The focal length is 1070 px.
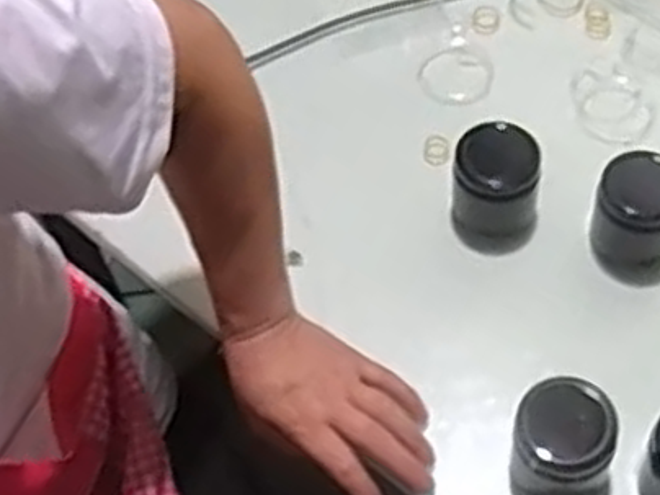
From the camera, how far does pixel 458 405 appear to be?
2.564ft

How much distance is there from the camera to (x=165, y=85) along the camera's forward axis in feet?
1.927

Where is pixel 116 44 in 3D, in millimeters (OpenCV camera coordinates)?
(-105, -103, 553)

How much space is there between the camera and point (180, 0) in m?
0.622

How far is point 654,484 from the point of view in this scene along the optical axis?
68.5 centimetres

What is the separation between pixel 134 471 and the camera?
0.770 m

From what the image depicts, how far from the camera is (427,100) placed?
0.916m

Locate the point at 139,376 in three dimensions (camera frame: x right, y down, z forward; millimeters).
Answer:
(-132, 91, 797)

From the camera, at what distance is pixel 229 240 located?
0.696m

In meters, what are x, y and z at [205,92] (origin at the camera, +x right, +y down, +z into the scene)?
(-0.068, -0.089, 0.618)

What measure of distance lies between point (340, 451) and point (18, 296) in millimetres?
225

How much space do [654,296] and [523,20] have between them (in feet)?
1.000

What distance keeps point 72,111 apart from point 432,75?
1.501 feet

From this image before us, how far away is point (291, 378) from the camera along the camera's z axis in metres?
0.745

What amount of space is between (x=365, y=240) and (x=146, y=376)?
19.1 cm

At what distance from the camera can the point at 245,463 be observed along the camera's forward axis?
0.850 meters

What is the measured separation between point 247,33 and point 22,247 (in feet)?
1.284
